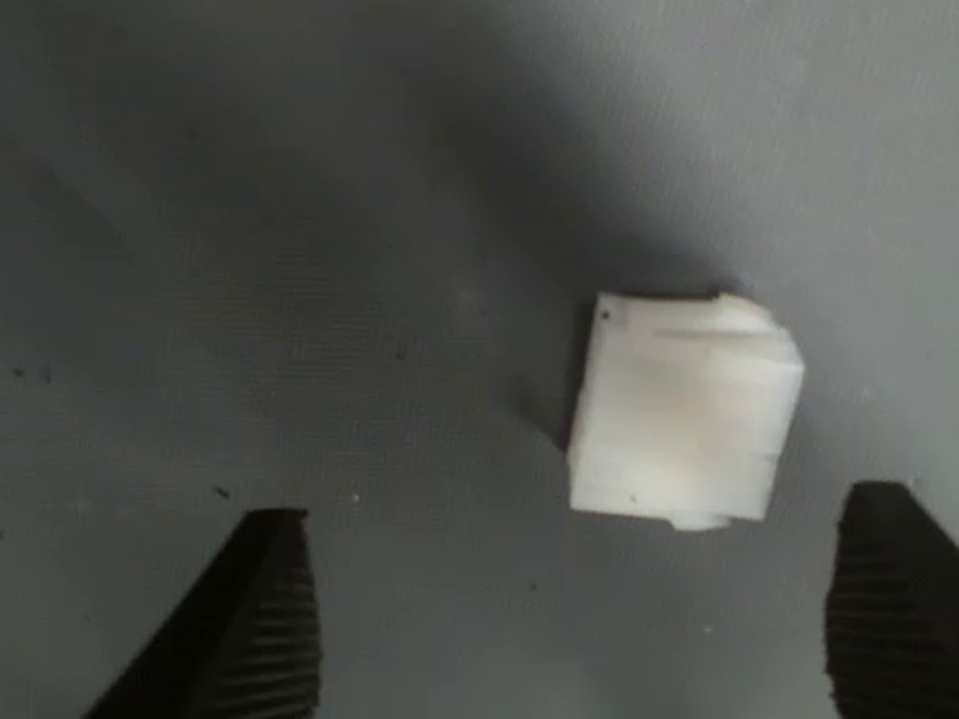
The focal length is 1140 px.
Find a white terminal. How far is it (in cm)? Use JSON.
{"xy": [683, 411], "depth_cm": 13.7}
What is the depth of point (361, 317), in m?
0.143
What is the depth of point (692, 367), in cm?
13.5
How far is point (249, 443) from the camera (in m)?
0.150
